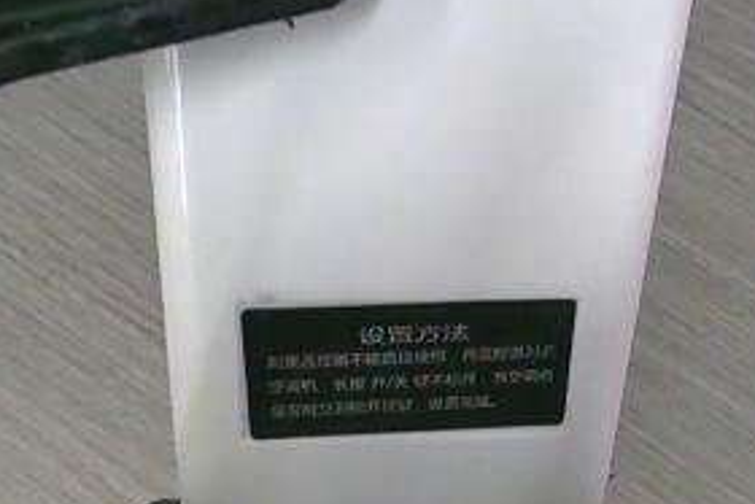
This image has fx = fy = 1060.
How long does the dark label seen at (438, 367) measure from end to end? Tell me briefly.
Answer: Somewhere around 3.6 cm.
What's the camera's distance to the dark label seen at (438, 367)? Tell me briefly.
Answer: 11.9 cm, roughly.
